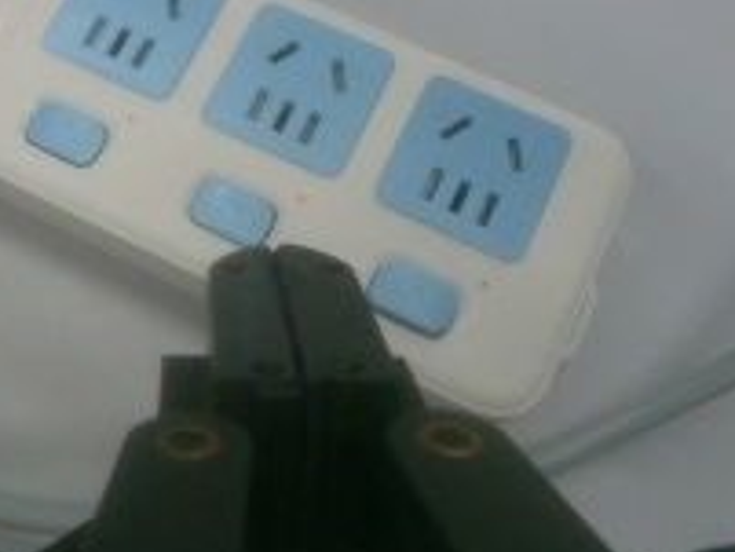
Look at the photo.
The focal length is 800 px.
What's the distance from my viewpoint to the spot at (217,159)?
17.0 cm, roughly.
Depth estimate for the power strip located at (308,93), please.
The depth is 17.6 cm.
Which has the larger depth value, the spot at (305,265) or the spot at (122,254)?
That would be the spot at (122,254).
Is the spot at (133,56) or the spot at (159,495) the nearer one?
That would be the spot at (159,495).
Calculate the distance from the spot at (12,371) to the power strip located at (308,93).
About 9.6 cm apart.
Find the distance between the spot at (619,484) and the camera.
Looks like 19.9 cm.
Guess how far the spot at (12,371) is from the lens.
18.1 cm, roughly.
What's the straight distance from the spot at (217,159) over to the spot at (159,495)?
approx 11.7 cm
